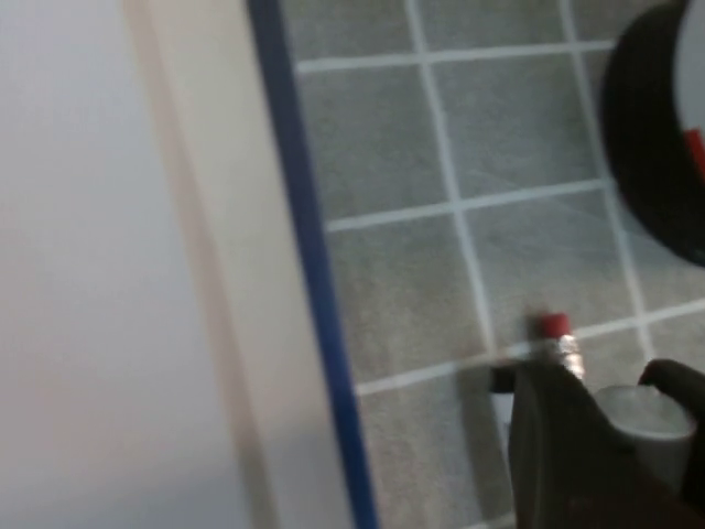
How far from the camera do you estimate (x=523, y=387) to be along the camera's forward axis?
0.11 metres

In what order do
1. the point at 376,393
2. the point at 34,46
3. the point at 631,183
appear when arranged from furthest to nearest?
1. the point at 631,183
2. the point at 376,393
3. the point at 34,46

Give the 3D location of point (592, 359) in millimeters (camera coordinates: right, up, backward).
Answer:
(64, -22, -175)

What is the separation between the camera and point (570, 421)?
9.2 centimetres

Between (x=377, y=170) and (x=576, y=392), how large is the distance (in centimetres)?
8.0

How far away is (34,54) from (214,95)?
2.5 centimetres

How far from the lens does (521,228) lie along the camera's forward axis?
0.17 m

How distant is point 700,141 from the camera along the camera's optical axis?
15.9cm

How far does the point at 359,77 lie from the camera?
0.536ft

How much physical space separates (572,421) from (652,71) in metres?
0.12

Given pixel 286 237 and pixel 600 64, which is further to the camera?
pixel 600 64

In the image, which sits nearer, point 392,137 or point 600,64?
point 392,137

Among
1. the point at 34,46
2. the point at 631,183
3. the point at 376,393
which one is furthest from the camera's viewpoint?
the point at 631,183

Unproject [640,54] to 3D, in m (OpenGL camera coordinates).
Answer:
(0.078, 0.058, -0.178)

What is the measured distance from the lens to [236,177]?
3.99 inches

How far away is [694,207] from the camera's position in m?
0.17

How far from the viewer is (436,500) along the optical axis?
6.16 inches

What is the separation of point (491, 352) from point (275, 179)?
8.5cm

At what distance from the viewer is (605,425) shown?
0.09m

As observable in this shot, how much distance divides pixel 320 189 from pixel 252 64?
5.4 cm

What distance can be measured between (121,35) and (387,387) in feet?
0.31

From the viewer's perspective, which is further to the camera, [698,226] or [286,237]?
[698,226]

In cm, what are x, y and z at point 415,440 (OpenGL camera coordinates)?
(1.6, -3.9, -15.7)
